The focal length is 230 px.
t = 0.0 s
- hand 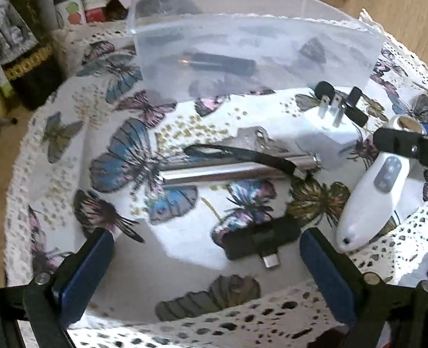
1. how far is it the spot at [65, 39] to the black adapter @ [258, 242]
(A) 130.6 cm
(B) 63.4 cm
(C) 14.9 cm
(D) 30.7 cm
(D)
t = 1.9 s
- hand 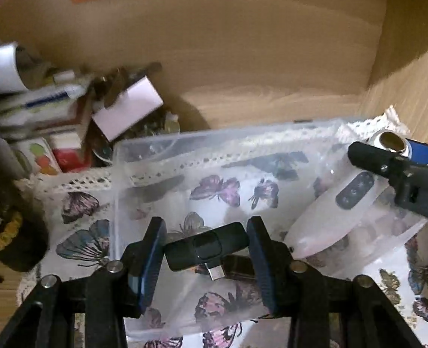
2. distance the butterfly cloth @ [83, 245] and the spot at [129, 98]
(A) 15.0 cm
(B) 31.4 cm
(A)
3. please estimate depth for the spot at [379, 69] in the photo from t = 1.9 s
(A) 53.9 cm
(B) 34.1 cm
(B)
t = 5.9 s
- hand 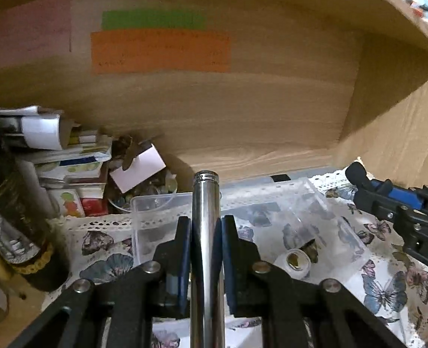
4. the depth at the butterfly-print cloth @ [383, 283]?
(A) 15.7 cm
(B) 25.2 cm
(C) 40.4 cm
(B)
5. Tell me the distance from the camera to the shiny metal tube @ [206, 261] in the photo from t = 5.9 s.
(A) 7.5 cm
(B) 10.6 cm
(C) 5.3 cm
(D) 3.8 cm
(B)
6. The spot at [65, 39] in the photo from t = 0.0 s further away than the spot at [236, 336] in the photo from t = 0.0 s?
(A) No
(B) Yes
(B)
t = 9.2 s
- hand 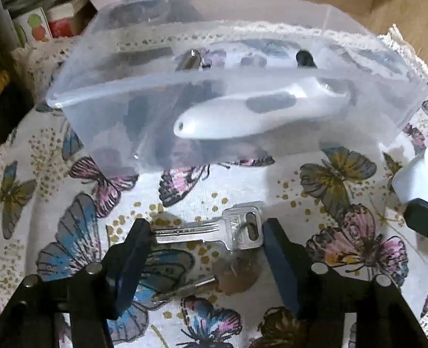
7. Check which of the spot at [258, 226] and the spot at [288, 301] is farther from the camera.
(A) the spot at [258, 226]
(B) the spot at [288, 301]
(A)
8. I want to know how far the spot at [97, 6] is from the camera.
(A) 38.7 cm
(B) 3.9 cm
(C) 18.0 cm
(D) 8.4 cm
(C)
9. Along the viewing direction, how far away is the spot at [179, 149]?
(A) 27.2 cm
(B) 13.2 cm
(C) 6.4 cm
(B)
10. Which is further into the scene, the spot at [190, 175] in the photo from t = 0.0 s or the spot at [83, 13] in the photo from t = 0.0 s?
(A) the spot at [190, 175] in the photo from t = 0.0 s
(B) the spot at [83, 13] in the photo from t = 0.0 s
(B)
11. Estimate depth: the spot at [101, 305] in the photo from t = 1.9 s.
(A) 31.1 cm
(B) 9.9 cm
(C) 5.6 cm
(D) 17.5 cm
(C)
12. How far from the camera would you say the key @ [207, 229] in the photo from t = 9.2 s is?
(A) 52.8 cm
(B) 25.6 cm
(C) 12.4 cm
(C)
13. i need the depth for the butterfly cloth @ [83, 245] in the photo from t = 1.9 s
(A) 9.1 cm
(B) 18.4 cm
(B)
